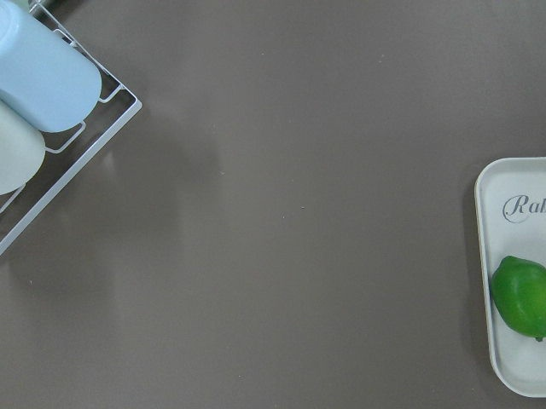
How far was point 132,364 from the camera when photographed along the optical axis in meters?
0.381

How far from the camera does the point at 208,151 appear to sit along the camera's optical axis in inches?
16.20

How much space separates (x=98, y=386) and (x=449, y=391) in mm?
330

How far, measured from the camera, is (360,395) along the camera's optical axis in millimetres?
367

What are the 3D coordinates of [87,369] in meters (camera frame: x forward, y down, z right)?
(0.383, 0.157, -0.180)

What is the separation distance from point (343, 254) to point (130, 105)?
0.270 meters

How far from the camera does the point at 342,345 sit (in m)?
0.375

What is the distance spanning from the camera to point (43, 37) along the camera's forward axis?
285 millimetres

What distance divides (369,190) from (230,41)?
21.9 cm

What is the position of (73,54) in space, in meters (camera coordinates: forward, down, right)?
(0.313, -0.121, -0.158)

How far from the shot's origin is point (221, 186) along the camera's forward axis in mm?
405

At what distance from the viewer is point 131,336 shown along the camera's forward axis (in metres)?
0.386

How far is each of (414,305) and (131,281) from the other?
0.904 feet

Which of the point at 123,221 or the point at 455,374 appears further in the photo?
the point at 123,221

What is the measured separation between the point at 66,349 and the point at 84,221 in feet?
0.417

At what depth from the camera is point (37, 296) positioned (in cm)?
39.6

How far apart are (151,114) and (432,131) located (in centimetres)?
29.2

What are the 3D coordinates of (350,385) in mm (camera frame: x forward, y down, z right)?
(369, 167, 71)

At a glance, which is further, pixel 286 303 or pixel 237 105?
pixel 237 105

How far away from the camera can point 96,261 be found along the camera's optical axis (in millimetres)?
399

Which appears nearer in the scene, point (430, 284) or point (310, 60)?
point (430, 284)
